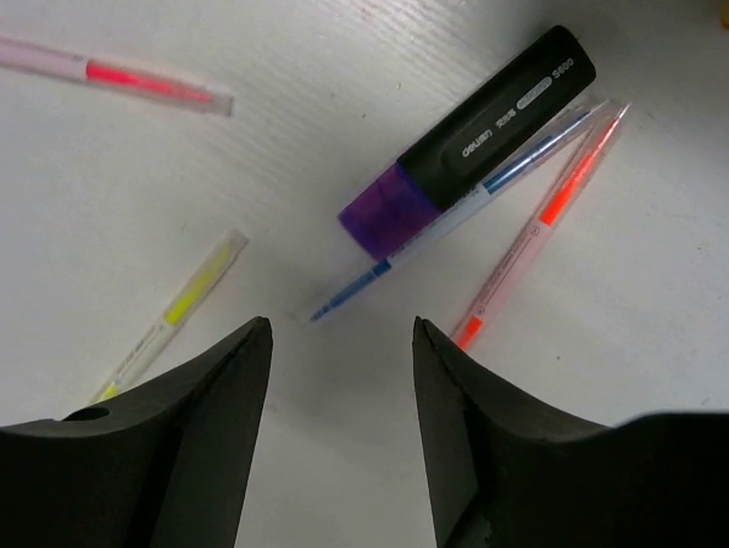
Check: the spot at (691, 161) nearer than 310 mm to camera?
yes
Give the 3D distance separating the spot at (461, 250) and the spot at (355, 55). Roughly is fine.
88 mm
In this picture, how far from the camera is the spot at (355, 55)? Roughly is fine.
177 mm
